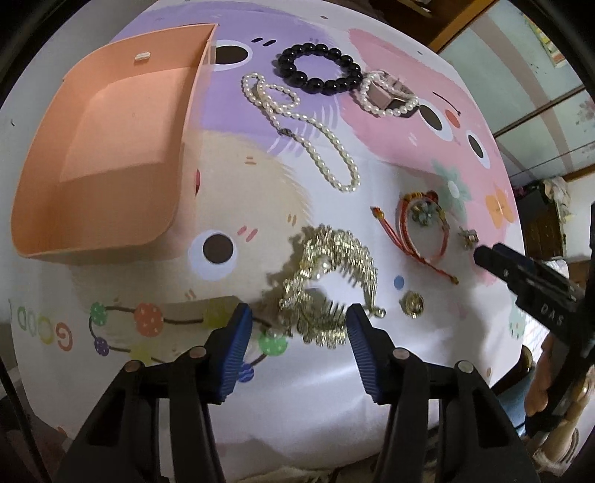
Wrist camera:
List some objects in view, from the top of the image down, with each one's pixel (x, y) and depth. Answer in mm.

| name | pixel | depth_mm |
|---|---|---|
| black bead bracelet | [287, 70] | 152 |
| pearl necklace | [375, 76] | 163 |
| pearl necklace | [254, 85] | 151 |
| red braided bracelet | [401, 239] | 162 |
| gold hair claw clip | [328, 250] | 139 |

